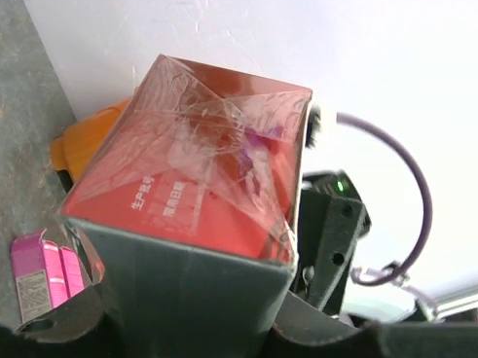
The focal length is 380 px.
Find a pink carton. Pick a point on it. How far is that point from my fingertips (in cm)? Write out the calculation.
Where the fingertips would meet: at (187, 252), depth ≈ 14.9 cm
Pink carton: at (35, 257), depth ≈ 41.0 cm
Forward = object depth − fingertip depth = 41.0 − 14.9 = 26.1 cm
Right of the fingertips ≈ -16.6 cm
Down from the fingertips ≈ 3.8 cm
Straight-line distance = √(forward² + right² + down²) = √(26.1² + (-16.6)² + 3.8²) = 31.2 cm
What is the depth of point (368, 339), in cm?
3.4
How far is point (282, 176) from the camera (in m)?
0.085
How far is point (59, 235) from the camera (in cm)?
53.2
